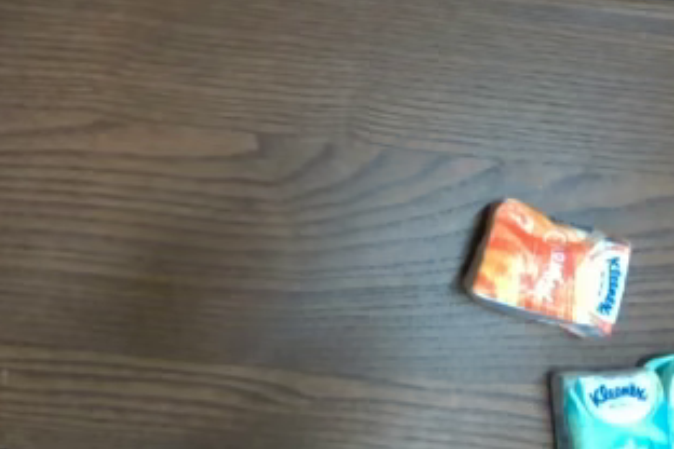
### For the small orange box located at (549, 270) to reach the teal packet located at (608, 404), which vertical direction in the image does it need to move?
down

### Does the small orange box located at (549, 270) stay within the width that fits between gripper fingers opened to 2 cm? Return a boolean.
false

### With the gripper camera fixed, should the small orange box located at (549, 270) be shifted right or left to centre it horizontally?
left

